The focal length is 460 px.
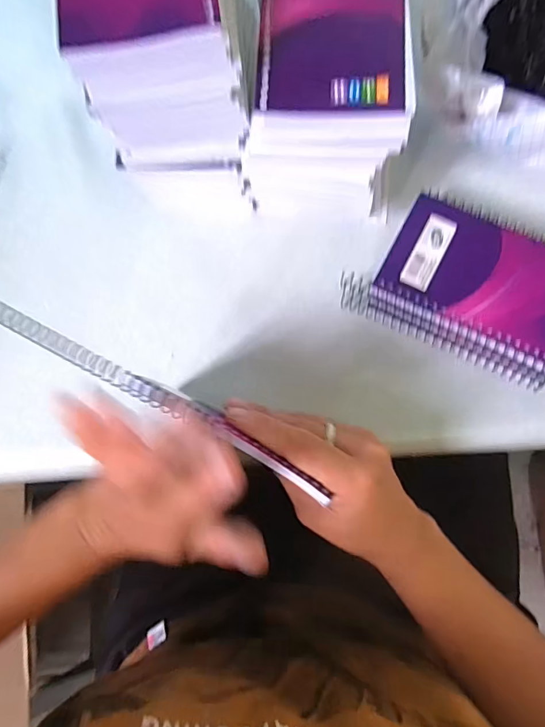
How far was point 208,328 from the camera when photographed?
1.136 ft

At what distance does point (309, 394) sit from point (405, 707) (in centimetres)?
20.0

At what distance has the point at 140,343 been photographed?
347 millimetres

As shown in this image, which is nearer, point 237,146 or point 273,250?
point 237,146

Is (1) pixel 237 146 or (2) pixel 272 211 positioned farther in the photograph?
(2) pixel 272 211

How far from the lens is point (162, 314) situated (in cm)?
35.5

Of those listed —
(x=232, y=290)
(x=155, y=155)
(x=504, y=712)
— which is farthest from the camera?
(x=232, y=290)

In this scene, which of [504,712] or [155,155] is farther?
[155,155]

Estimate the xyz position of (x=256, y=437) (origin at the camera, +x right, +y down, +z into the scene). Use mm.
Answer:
(-9, 40, 243)

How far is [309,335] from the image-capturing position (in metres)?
0.34

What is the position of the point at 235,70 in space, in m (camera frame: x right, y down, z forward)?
(-0.019, -0.152, 0.253)

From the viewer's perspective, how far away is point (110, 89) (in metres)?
0.26

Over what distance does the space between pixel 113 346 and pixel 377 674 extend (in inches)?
11.34

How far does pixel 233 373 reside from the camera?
334mm

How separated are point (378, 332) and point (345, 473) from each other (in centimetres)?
13.1

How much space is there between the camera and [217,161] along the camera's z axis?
31.3 centimetres

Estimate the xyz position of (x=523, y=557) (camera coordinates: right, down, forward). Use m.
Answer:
(0.584, 0.452, 1.021)

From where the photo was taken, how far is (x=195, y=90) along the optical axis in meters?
0.26

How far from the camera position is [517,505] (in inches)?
41.29

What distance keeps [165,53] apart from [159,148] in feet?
0.23

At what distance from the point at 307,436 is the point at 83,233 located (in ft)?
0.86

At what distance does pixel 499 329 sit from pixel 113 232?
0.975 ft

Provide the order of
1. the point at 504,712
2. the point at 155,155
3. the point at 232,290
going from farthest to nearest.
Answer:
the point at 232,290, the point at 155,155, the point at 504,712
